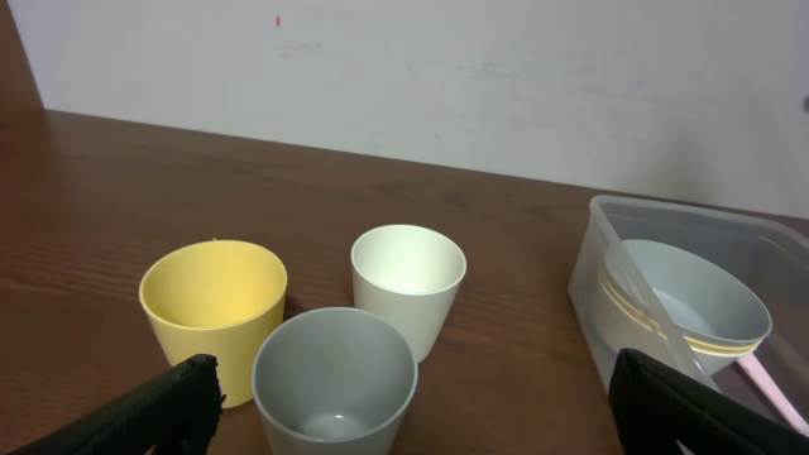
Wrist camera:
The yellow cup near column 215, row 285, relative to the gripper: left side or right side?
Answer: left
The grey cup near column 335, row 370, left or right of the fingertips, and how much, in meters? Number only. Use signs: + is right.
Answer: -0.043
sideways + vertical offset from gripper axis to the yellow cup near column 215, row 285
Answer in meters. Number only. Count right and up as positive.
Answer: -0.127, -0.080
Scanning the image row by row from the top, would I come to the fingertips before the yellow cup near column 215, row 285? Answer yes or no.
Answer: No.
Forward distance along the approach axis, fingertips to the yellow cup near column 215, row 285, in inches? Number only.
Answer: 6.1
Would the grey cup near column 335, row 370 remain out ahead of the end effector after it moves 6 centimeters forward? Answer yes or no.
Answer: Yes.
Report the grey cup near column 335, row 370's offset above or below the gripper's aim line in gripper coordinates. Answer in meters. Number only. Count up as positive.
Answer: -0.110
